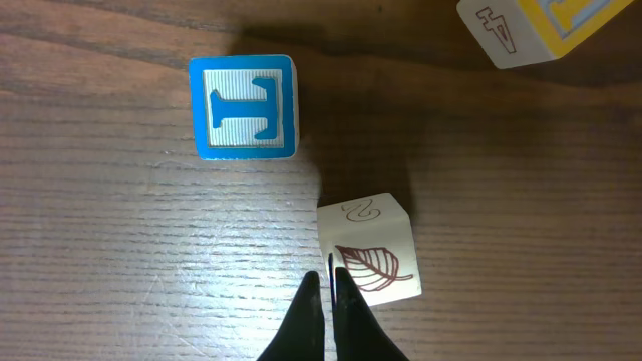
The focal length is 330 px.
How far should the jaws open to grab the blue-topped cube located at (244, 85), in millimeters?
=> About 31 millimeters.
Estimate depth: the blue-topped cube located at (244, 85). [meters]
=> About 0.094 meters.
